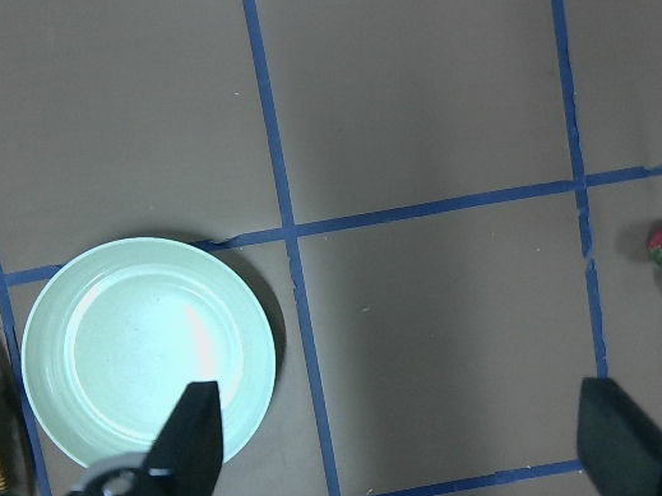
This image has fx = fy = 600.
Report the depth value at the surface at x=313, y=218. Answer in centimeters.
~46.8 cm

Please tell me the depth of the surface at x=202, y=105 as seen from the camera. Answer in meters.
~0.462 m

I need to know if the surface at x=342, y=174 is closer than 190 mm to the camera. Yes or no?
No

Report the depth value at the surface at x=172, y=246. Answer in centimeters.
~45.2 cm

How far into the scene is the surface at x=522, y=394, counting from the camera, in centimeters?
~47.9 cm

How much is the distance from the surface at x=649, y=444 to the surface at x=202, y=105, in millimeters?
~413 mm

